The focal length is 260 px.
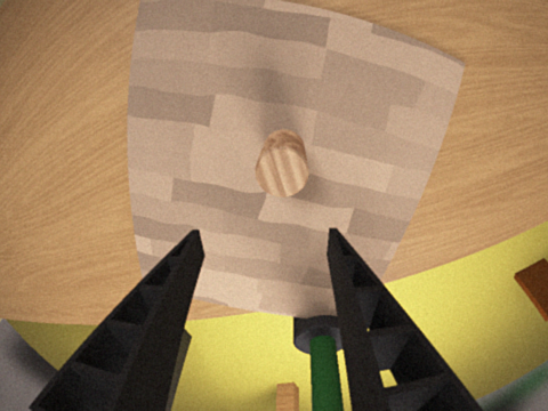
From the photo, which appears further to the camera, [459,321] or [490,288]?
[459,321]

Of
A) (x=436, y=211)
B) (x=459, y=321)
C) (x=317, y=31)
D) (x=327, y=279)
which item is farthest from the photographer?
(x=459, y=321)

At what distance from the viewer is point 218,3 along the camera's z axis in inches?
7.17

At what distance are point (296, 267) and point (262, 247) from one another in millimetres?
50

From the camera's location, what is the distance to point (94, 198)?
0.287m

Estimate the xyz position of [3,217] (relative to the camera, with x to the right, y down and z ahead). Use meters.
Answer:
(-0.536, 0.023, 0.326)

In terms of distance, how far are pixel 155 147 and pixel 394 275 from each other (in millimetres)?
327

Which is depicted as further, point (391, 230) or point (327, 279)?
point (327, 279)

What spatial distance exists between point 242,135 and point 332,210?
0.394 feet

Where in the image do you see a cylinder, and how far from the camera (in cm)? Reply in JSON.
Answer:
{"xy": [282, 163], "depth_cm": 18.5}

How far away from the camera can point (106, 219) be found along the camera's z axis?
11.88 inches

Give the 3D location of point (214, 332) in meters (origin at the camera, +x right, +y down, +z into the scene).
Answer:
(-0.362, 0.753, 1.415)

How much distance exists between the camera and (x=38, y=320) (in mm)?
501

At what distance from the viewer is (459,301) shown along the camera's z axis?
1.222 metres

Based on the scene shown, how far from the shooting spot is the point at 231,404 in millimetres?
2067

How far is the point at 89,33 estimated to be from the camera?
0.193 meters

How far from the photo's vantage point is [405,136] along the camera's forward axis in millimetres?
228

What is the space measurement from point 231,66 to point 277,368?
1861 millimetres
